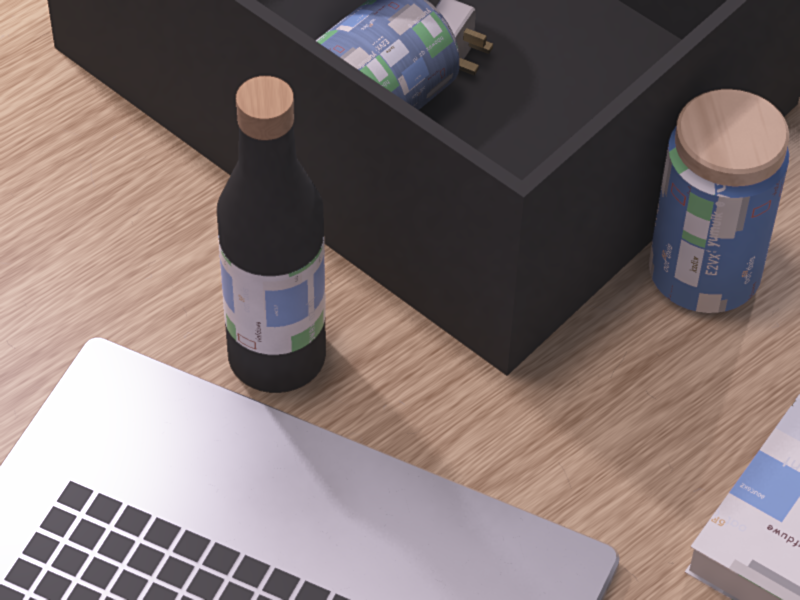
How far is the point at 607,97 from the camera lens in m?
1.503

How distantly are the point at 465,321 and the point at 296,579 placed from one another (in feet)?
0.651

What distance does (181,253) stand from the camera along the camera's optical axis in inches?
56.00

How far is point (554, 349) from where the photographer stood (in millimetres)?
1382

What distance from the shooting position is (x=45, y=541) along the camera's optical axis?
4.200 ft

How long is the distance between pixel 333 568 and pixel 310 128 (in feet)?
0.871

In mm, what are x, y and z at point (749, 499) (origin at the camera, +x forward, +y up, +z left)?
(1285, -113, -199)

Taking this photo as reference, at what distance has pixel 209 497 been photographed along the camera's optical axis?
4.267ft

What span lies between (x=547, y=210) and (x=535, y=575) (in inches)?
8.08

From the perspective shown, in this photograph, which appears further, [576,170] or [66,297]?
[66,297]

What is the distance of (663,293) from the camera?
55.13 inches

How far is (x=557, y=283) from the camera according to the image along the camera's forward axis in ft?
4.421

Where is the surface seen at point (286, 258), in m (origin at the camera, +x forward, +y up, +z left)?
(1.257, 0.023, 0.063)

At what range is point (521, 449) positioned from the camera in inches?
52.68

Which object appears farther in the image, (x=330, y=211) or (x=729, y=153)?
(x=330, y=211)

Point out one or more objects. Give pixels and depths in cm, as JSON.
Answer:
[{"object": "bottle", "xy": [271, 248], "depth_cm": 124.8}]

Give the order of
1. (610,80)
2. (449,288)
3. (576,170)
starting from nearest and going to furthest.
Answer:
(576,170), (449,288), (610,80)

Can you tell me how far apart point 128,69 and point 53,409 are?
0.834ft
